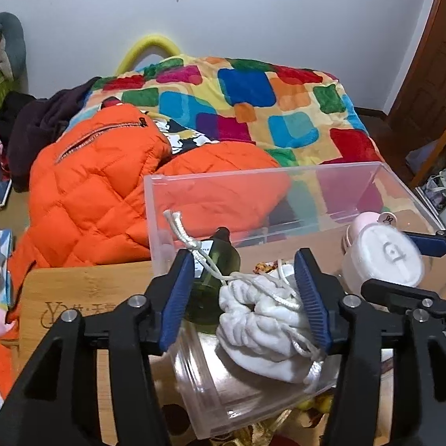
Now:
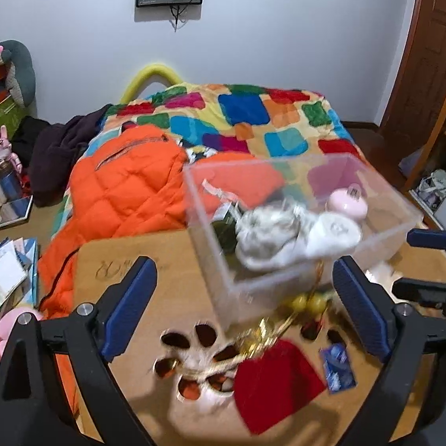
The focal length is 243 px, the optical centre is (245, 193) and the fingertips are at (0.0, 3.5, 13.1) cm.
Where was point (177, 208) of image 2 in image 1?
[143, 229]
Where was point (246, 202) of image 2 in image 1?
[240, 222]
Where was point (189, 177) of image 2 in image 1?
[151, 195]
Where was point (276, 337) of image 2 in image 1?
[271, 436]
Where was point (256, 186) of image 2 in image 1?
[253, 200]
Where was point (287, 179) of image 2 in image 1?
[294, 189]
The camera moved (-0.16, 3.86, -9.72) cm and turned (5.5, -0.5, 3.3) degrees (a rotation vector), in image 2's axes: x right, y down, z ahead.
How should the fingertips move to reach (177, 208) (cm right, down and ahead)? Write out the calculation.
Same point in image 1: (143, 229)
Lens distortion: small
Corrected for the turn = (143, 229) rotated by (-5.5, 0.5, -3.3) degrees = (146, 259)
Disparity in y = 259 - 208 = 51 px
Pixels from centre = 259 - 193 = 66 px
Depth = (focal length × move down - pixels from centre × move ahead) / disparity = (243 × 3.86 - 66 × (-9.72)) / 51 = (937.98 - (-641.52)) / 51 = 1579.5 / 51 = 31.0 cm
Right of the camera ≈ -8.9 cm
Down from the camera ≈ 2.0 cm
From the fingertips = (right, down, depth) - fingertips = (-8.9, 2.0, 31.0) - (0.0, 3.5, 13.1) = (-8.9, -1.5, 17.9) cm
Is that point where the fingertips would close? no
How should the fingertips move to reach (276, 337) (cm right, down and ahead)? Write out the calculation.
Same point in image 1: (271, 436)
Lens distortion: too large to triangulate
Depth ≈ 17.1 cm
Right of the camera ≈ 2.5 cm
Down from the camera ≈ 11.8 cm
From the fingertips = (right, down, depth) - fingertips = (2.5, 11.8, 17.1) - (0.0, 3.5, 13.1) = (2.5, 8.3, 4.0) cm
Is that point where the fingertips would close? no
